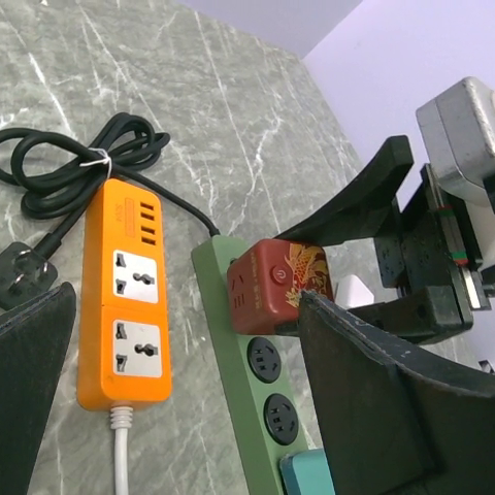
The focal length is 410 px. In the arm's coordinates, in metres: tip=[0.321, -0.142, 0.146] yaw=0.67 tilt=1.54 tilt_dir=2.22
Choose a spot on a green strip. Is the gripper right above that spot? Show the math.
Green strip: at (246, 394)
Going straight down, the gripper lands at: (50, 390)
Gap right in the image ≈ 0.139 m
Gap up in the image ≈ 0.020 m
Image right, in the arm's axes = (cos(yaw), sin(yaw)) = (cos(0.67), sin(0.67)) = (0.784, 0.621)
Image up, in the arm's axes = (-sin(yaw), cos(yaw)) = (-0.621, 0.784)
Move = gap right · image right + gap up · image up = 0.139 · (0.784, 0.621) + 0.020 · (-0.621, 0.784) = (0.097, 0.102) m
Target = tip + move = (0.321, -0.142) + (0.097, 0.102) = (0.418, -0.040) m
Distance to move = √(0.097² + 0.102²) = 0.141 m
Lined up (within 0.02 m)? 0.141 ≥ 0.02, so no
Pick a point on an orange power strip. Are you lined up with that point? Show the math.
Orange power strip: at (125, 348)
Going straight down, the gripper lands at: (50, 390)
Gap right in the image ≈ 0.029 m
Gap up in the image ≈ 0.024 m
Image right, in the arm's axes = (cos(yaw), sin(yaw)) = (cos(0.67), sin(0.67)) = (0.784, 0.621)
Image up, in the arm's axes = (-sin(yaw), cos(yaw)) = (-0.621, 0.784)
Move = gap right · image right + gap up · image up = 0.029 · (0.784, 0.621) + 0.024 · (-0.621, 0.784) = (0.008, 0.037) m
Target = tip + move = (0.321, -0.142) + (0.008, 0.037) = (0.329, -0.105) m
Distance to move = √(0.008² + 0.037²) = 0.038 m
Lined up (within 0.02 m)? 0.038 ≥ 0.02, so no
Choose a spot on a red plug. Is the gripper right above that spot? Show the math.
Red plug: at (267, 278)
Going straight down, the gripper lands at: (50, 390)
Gap right in the image ≈ 0.096 m
Gap up in the image ≈ 0.070 m
Image right, in the arm's axes = (cos(yaw), sin(yaw)) = (cos(0.67), sin(0.67)) = (0.784, 0.621)
Image up, in the arm's axes = (-sin(yaw), cos(yaw)) = (-0.621, 0.784)
Move = gap right · image right + gap up · image up = 0.096 · (0.784, 0.621) + 0.070 · (-0.621, 0.784) = (0.032, 0.114) m
Target = tip + move = (0.321, -0.142) + (0.032, 0.114) = (0.353, -0.028) m
Distance to move = √(0.032² + 0.114²) = 0.118 m
Lined up (within 0.02 m)? 0.118 ≥ 0.02, so no
